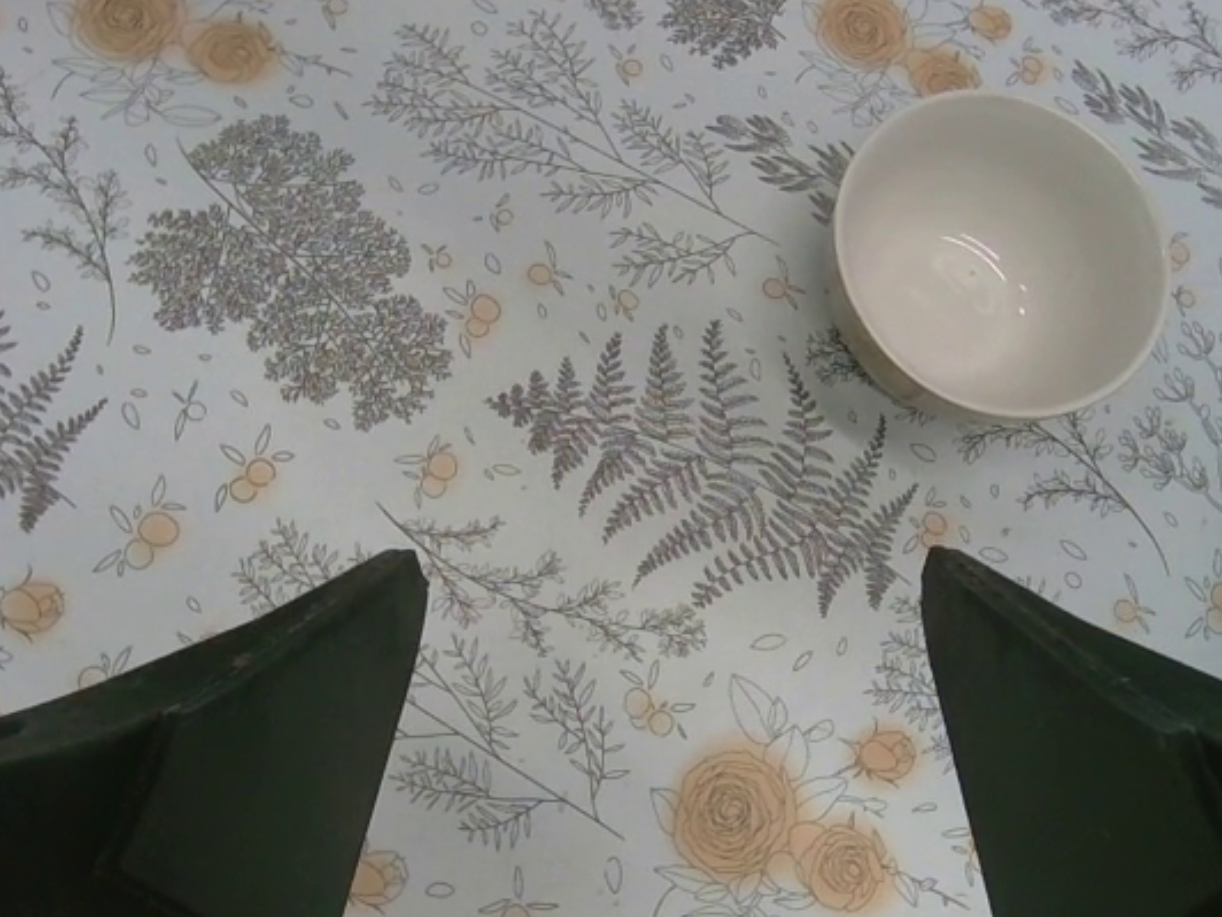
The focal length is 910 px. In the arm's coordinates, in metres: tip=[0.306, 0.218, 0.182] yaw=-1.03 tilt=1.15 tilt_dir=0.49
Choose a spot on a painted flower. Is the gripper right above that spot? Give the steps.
Painted flower: at (736, 800)
Where the gripper would land: (621, 643)
Gap right in the picture: about 0.040 m
Gap up in the picture: about -0.051 m
Picture right, in the arm's axes = (cos(yaw), sin(yaw)) = (cos(-1.03), sin(-1.03)) = (0.515, -0.857)
Picture up, in the arm's axes = (-sin(yaw), cos(yaw)) = (0.857, 0.515)
Move = gap right * picture right + gap up * picture up = 0.040 * (0.515, -0.857) + (-0.051) * (0.857, 0.515) = (-0.023, -0.061) m
Target = tip + move = (0.306, 0.218) + (-0.023, -0.061) = (0.283, 0.157) m
Length of the move = sqrt((-0.023)^2 + (-0.061)^2) = 0.065 m
Lined up (within 0.02 m)? 0.065 >= 0.02, so no
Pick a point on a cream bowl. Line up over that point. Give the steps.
Cream bowl: at (1002, 260)
Where the gripper would land: (621, 643)
Gap right in the picture: about 0.147 m
Gap up in the picture: about 0.149 m
Picture right, in the arm's axes = (cos(yaw), sin(yaw)) = (cos(-1.03), sin(-1.03)) = (0.515, -0.857)
Picture up, in the arm's axes = (-sin(yaw), cos(yaw)) = (0.857, 0.515)
Move = gap right * picture right + gap up * picture up = 0.147 * (0.515, -0.857) + 0.149 * (0.857, 0.515) = (0.203, -0.049) m
Target = tip + move = (0.306, 0.218) + (0.203, -0.049) = (0.509, 0.169) m
Length of the move = sqrt(0.203^2 + (-0.049)^2) = 0.209 m
Lined up before moving (within 0.02 m)? 0.209 >= 0.02, so no
